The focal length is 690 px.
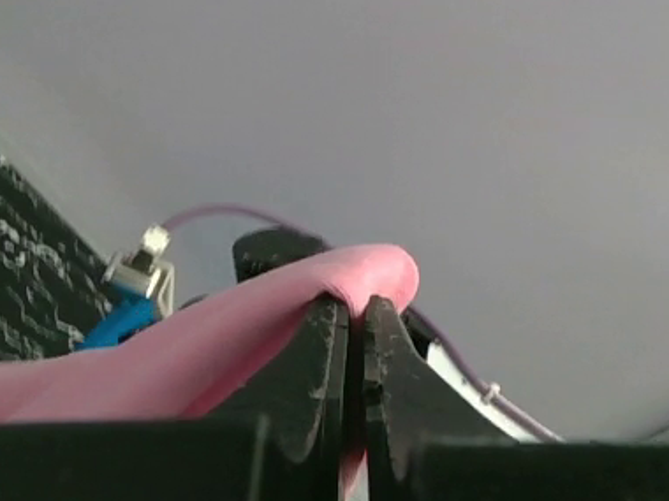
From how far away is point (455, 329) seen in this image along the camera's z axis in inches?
36.00

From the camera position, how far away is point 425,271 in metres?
0.886

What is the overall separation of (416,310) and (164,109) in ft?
1.372

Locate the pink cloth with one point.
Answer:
[224, 333]

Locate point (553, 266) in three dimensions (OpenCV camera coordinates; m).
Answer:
(0.273, 0.019, 0.844)

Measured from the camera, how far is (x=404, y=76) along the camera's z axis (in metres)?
0.785

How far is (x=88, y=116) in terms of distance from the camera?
0.910 metres

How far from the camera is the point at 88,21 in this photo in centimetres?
85.6

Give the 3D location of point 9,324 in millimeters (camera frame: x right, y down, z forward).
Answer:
(-357, 80, 775)

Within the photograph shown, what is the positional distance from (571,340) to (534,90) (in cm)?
33.3

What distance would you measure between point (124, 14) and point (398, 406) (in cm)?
86.2

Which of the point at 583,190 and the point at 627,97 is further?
the point at 583,190

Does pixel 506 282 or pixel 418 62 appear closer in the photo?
pixel 418 62

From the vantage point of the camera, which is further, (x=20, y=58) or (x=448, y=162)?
(x=20, y=58)

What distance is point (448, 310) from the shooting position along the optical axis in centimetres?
90.4

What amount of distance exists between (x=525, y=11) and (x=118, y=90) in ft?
1.686

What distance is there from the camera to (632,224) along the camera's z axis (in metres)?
0.796

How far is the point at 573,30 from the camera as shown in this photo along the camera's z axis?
0.718 meters
